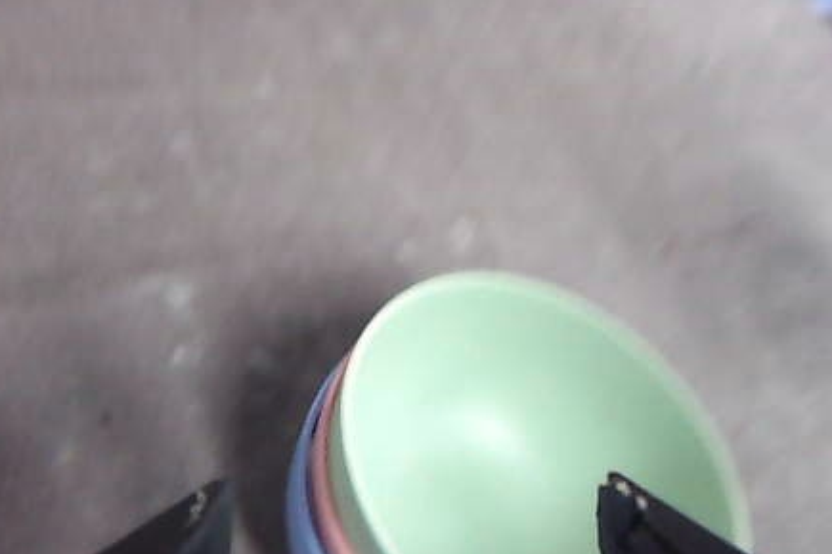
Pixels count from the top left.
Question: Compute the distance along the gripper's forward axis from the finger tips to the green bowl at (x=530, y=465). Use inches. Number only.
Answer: 8.5

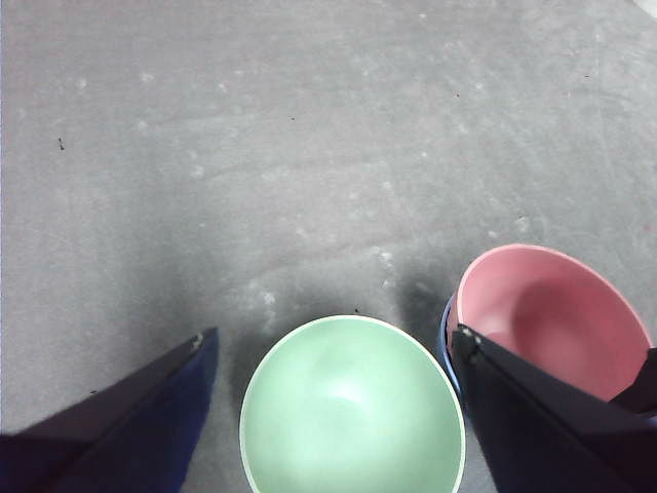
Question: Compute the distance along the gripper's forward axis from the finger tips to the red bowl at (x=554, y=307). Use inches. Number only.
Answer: 9.4

